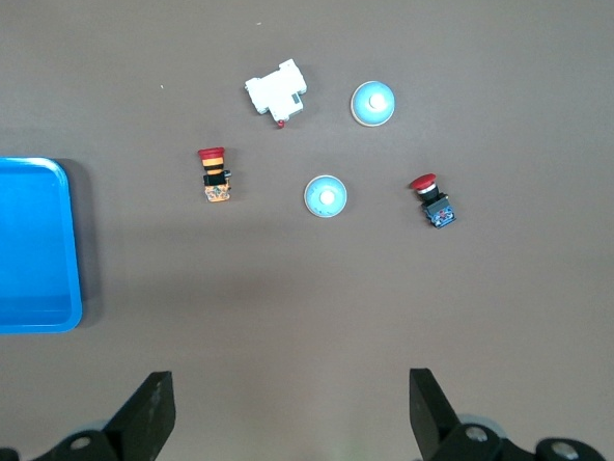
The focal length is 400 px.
Is the gap between the camera and the spot at (513,406) smaller than 100 cm?
yes
Say the depth of the spot at (250,57). In cm, please.
58.1 cm
If I'm looking through this camera, how far away is the spot at (154,26)? In cm, please.
57.3 cm
What's the distance to the spot at (393,49) from the camera position? In cm, please.
58.0 cm
